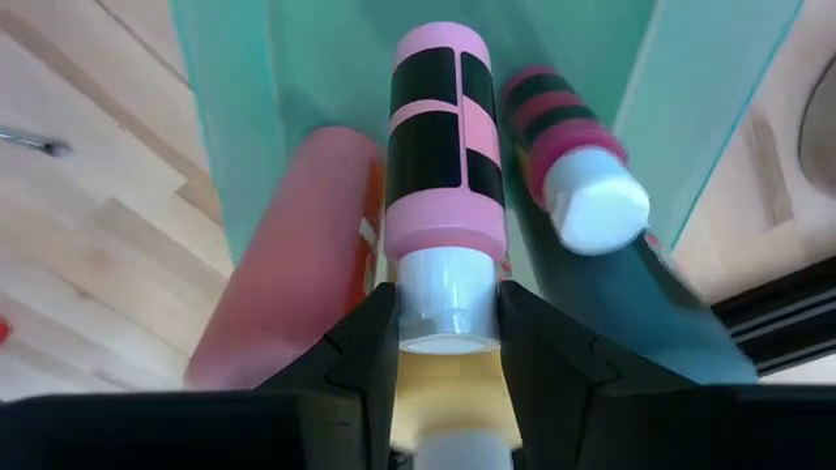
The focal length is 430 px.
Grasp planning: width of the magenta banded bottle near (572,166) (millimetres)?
The span of the magenta banded bottle near (572,166) from edge to edge is 31 mm.
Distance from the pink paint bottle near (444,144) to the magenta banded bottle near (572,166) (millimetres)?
As the crow flies, the magenta banded bottle near (572,166) to the pink paint bottle near (444,144) is 45 mm.
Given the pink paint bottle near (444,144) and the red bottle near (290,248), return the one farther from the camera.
Of the pink paint bottle near (444,144) and the red bottle near (290,248), the one with the larger depth is the red bottle.
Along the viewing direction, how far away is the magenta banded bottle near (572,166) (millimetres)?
The magenta banded bottle near (572,166) appears at a camera distance of 130 mm.
